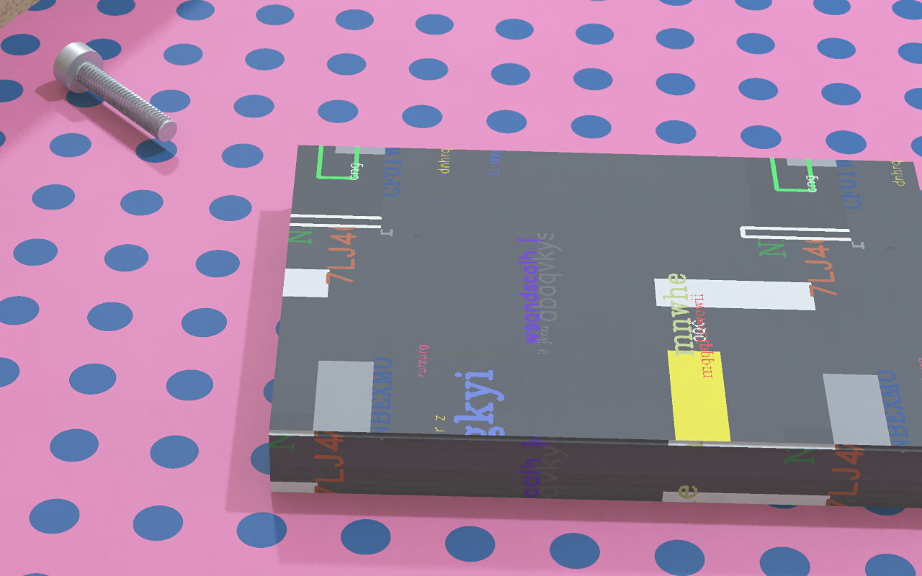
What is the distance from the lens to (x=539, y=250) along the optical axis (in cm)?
69.7

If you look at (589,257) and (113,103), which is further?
(113,103)

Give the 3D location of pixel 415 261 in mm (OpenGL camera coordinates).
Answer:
(-13, 8, -691)

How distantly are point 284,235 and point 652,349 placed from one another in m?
0.13

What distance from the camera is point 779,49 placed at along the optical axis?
82.3cm

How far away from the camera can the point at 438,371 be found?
2.147 ft

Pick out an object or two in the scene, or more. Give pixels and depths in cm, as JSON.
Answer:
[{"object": "book", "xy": [601, 327], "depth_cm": 67.1}]

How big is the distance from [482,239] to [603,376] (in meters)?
0.07

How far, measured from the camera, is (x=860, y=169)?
73.2 centimetres

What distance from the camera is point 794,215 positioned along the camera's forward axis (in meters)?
0.71

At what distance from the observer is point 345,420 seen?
2.092 feet

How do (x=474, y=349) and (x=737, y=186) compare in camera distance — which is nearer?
(x=474, y=349)

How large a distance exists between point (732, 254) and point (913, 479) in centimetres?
9.3

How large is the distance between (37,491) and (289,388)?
7.3 cm

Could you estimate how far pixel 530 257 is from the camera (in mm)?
694

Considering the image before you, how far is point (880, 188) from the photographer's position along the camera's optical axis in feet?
2.38

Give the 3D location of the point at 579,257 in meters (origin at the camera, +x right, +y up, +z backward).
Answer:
(0.034, 0.009, -0.695)
